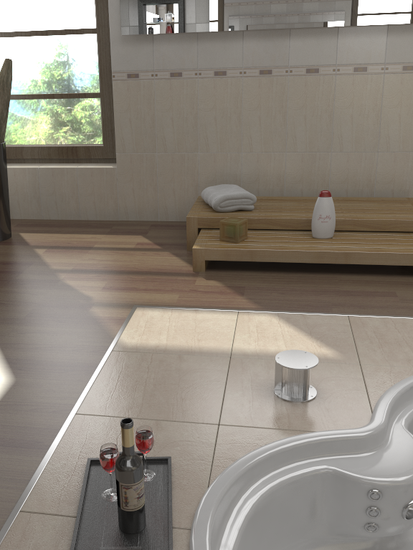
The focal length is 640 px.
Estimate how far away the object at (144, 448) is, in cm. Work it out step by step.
Edges: (142, 425), (150, 481)
True size ≈ 16.0 cm
Size in pixels = √((150 - 142)² + (481 - 425)²) = 57 px
Distance = focal length · true size / size in pixels = 640 · 16.0 / 57 = 179.6 cm
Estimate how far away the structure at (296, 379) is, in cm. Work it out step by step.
Edges: (296, 350), (296, 402)
True size ≈ 18.4 cm
Size in pixels = 402 - 350 = 52 px
Distance = focal length · true size / size in pixels = 640 · 18.4 / 52 = 226.5 cm
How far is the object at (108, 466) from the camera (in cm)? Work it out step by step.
Edges: (110, 442), (107, 500)
True size ≈ 15.8 cm
Size in pixels = √((110 - 107)² + (500 - 442)²) = 58 px
Distance = focal length · true size / size in pixels = 640 · 15.8 / 58 = 174.3 cm
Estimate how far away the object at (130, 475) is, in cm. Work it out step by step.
Edges: (127, 418), (132, 534)
True size ≈ 29.1 cm
Size in pixels = √((132 - 127)² + (534 - 418)²) = 116 px
Distance = focal length · true size / size in pixels = 640 · 29.1 / 116 = 160.6 cm
